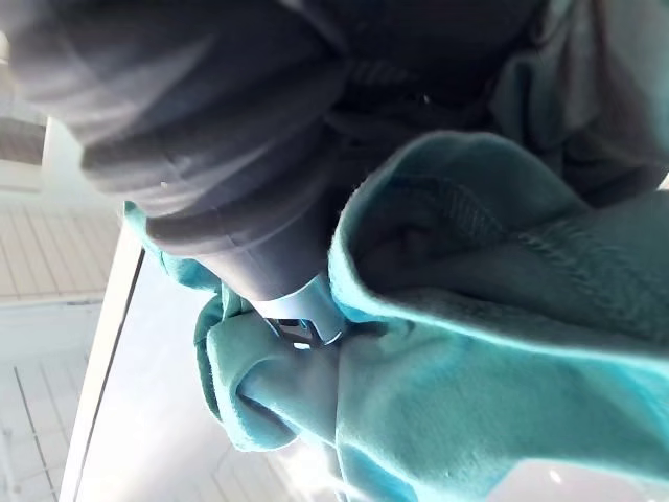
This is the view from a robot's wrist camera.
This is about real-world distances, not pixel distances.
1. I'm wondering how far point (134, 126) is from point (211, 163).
0.016 meters
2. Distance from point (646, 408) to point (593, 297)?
0.026 meters
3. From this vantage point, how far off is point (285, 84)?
0.065 meters
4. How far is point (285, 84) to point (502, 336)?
0.069 meters
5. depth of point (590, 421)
0.070 meters
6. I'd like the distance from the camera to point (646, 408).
0.067 meters
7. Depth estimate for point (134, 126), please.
0.061 meters
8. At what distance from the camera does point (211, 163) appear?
0.064 meters
